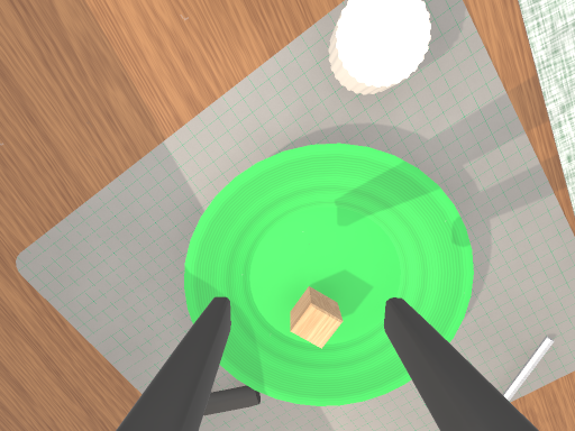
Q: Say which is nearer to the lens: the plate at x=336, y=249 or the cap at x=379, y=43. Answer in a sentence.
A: Looking at the plate at x=336, y=249 and the cap at x=379, y=43, the camera sits closer to the cap.
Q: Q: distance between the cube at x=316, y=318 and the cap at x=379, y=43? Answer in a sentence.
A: From the cube at x=316, y=318 to the cap at x=379, y=43 it is 0.144 m.
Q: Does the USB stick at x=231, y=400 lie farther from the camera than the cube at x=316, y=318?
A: yes
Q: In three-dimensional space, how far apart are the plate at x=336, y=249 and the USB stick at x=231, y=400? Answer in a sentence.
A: distance from the plate at x=336, y=249 to the USB stick at x=231, y=400 is roughly 0.129 m
